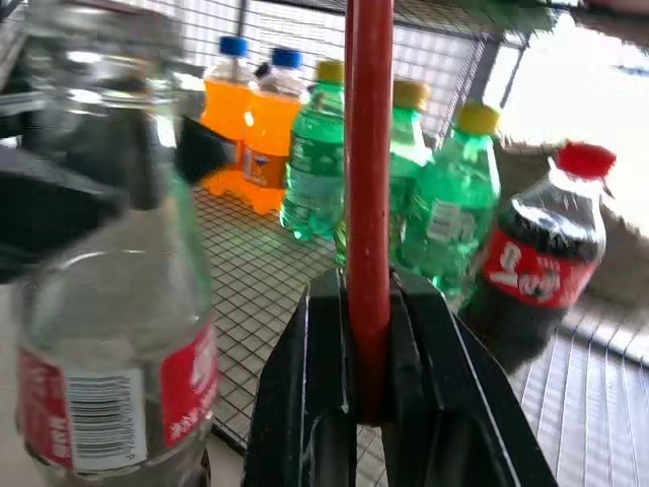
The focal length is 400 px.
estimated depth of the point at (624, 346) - 327 mm
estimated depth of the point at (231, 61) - 395 mm
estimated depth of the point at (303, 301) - 77 mm
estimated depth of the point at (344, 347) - 65 mm
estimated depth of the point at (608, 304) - 385 mm
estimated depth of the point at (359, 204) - 65 mm
